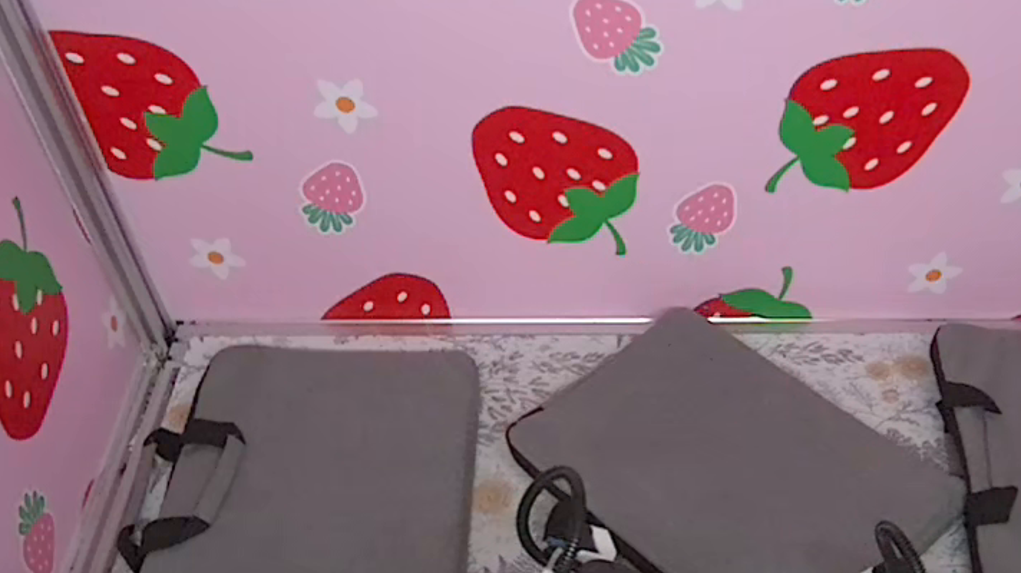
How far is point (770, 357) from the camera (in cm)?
121.2
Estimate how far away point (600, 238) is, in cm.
118.2
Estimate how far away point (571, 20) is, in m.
0.987
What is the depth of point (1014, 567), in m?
1.006
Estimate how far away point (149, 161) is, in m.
1.099
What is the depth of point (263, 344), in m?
1.215
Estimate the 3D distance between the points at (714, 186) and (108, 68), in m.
0.616
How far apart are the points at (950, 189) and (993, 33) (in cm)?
17.3
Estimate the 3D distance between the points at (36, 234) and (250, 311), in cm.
28.1
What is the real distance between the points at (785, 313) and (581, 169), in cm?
32.0
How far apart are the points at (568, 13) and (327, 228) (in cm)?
36.7
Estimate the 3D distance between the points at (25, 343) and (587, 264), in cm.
58.0
